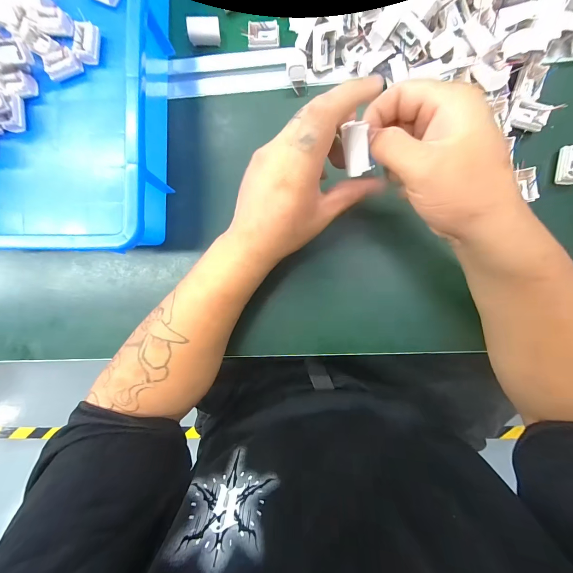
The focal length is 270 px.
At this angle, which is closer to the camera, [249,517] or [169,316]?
[249,517]

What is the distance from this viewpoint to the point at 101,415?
0.248m

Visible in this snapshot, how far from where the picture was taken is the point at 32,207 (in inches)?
12.33

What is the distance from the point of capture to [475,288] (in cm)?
23.9

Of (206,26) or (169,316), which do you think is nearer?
(169,316)

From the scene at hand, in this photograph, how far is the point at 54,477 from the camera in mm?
210

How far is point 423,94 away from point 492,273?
13.8cm

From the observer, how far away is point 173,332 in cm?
24.9

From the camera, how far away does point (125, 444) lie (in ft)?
0.769

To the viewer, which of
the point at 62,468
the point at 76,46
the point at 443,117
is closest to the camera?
the point at 443,117

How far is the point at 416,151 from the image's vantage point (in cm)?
17.0

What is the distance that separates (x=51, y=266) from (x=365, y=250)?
378 mm

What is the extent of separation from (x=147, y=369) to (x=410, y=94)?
0.299m

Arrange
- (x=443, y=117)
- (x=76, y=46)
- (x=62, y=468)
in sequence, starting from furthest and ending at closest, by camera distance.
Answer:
1. (x=76, y=46)
2. (x=62, y=468)
3. (x=443, y=117)

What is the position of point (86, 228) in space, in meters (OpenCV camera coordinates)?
(-0.236, -0.069, 0.321)

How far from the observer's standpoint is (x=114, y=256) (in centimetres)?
32.3

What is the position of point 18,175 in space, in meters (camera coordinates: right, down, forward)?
(-0.308, -0.127, 0.312)

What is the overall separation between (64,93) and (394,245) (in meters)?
0.411

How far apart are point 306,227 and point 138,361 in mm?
194

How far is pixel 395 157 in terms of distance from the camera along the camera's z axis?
0.583ft

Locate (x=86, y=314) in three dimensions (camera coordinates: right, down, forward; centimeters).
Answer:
(-24.3, 3.4, 33.0)

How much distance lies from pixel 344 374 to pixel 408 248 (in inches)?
7.48

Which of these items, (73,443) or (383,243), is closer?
(73,443)
